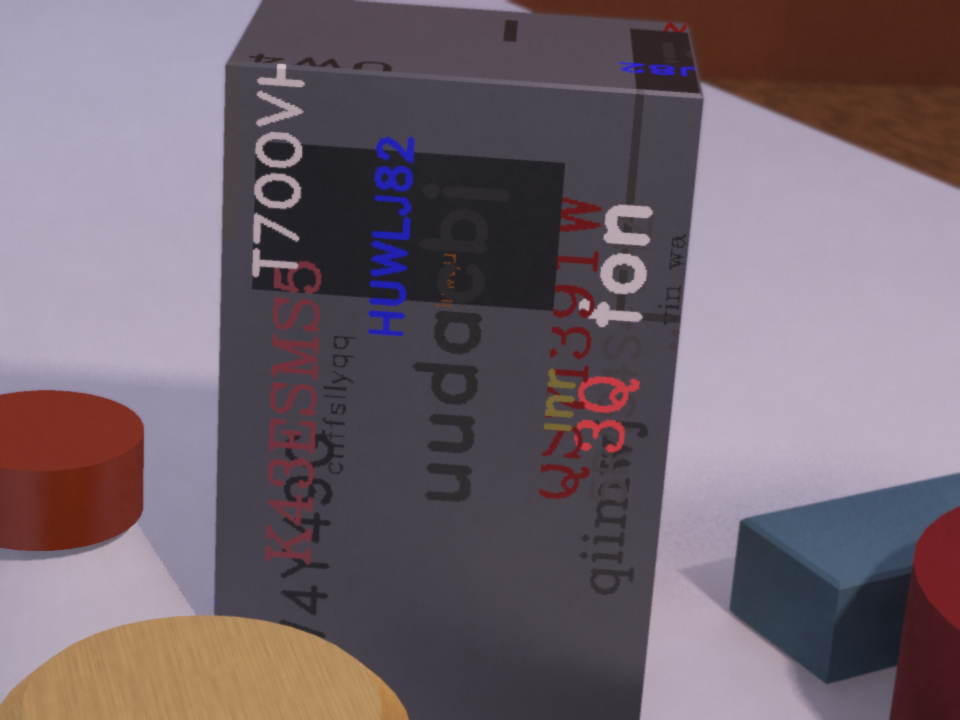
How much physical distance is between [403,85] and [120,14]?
0.738 metres

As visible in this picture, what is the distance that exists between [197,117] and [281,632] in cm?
72.0

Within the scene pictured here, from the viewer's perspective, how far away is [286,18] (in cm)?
49.5

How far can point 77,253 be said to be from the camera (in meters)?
0.825

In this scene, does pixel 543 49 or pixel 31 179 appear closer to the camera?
pixel 543 49

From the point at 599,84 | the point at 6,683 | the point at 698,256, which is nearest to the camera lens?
the point at 6,683

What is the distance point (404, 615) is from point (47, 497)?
18.7 cm

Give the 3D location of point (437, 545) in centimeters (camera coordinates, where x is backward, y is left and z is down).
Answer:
(-49.7, 0.9, 4.1)

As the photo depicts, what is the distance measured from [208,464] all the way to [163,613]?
12.62 inches

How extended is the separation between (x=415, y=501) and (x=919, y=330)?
359 mm

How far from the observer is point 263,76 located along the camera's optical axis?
459 millimetres

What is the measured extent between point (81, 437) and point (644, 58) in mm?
189

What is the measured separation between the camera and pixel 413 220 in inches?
18.48

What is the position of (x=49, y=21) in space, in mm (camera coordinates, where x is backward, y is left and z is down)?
(-1143, 219, -172)

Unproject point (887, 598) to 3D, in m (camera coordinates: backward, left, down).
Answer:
(-0.564, -0.102, 0.060)

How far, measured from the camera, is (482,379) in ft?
1.582

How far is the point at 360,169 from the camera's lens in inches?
18.33

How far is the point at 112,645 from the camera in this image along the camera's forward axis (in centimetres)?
29.5

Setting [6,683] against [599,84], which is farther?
[599,84]

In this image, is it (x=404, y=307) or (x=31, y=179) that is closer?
(x=404, y=307)

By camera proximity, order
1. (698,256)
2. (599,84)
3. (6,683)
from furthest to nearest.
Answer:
(698,256)
(599,84)
(6,683)

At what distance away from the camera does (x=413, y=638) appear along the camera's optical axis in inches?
19.93

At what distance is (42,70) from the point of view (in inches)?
41.56
